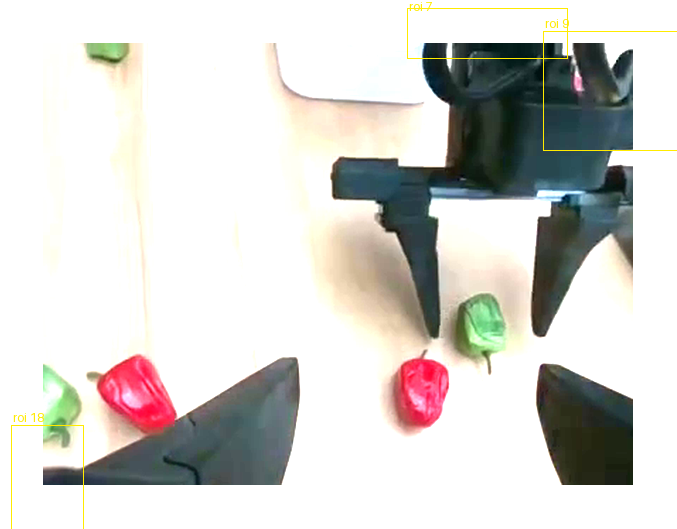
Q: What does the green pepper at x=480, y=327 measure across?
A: Just about 1.1 in.
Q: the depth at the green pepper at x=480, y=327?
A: It's 10.3 in away.
